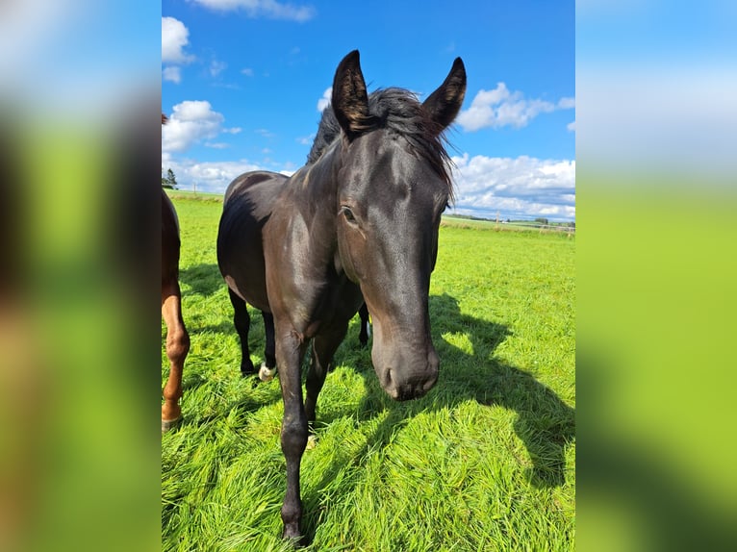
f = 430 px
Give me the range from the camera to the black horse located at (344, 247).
It's roughly 1.40m from the lens.
